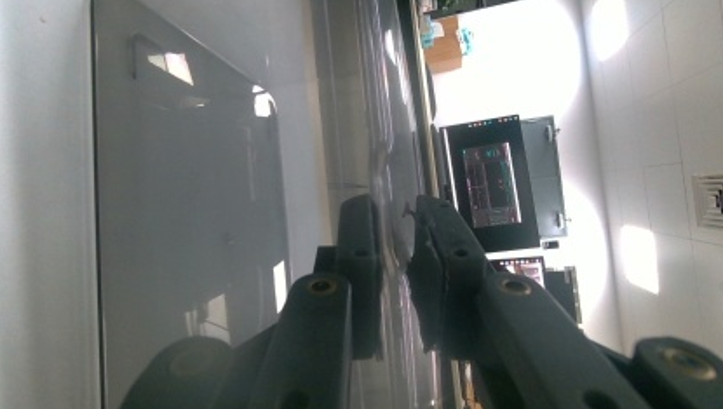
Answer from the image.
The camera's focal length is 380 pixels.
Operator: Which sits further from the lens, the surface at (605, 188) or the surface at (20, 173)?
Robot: The surface at (605, 188).
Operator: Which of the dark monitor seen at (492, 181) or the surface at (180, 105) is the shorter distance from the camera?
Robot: The surface at (180, 105).
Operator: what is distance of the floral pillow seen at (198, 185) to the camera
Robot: Not found.
